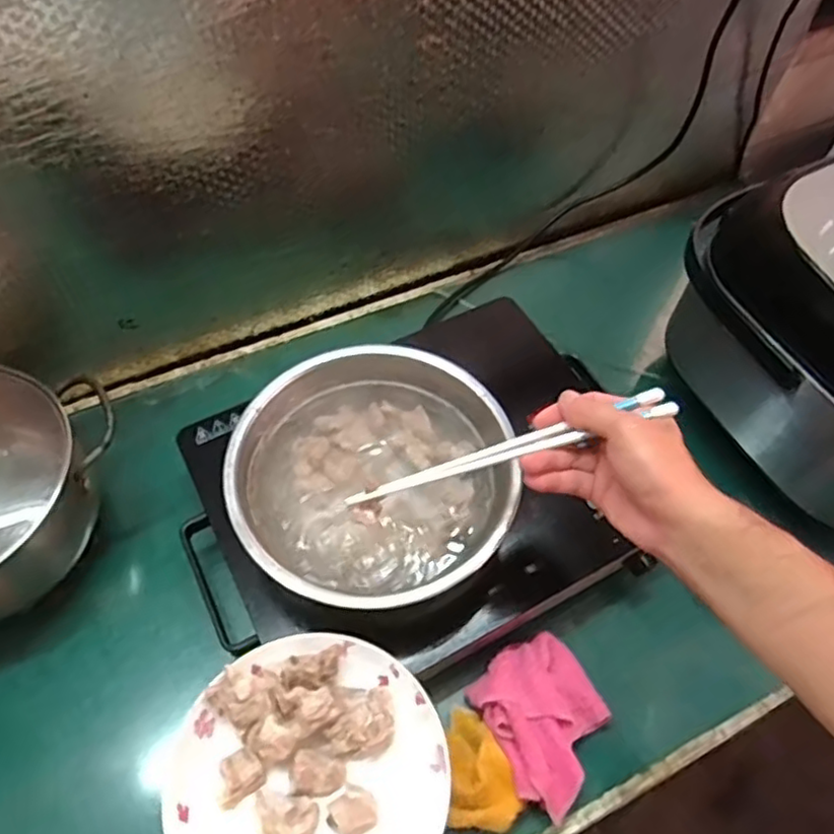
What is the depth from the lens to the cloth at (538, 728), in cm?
55.1
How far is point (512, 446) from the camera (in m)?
0.481
